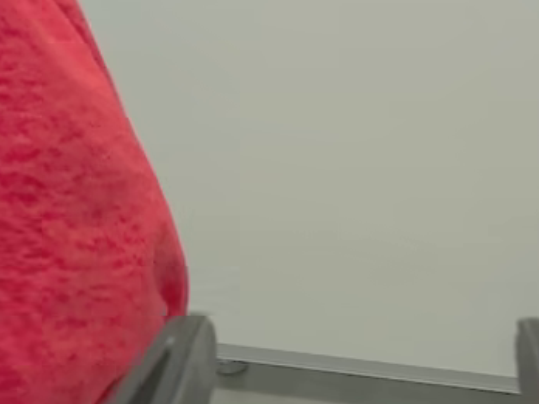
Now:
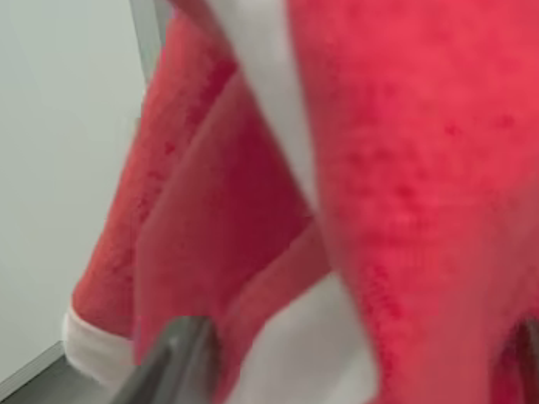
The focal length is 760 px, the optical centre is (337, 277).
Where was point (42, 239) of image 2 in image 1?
out of view
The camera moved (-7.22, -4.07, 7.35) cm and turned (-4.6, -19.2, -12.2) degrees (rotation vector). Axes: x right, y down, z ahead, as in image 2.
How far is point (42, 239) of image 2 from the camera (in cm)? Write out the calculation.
Same point in image 1: out of view, so can't triangulate
Depth by eye: about 64.2 cm
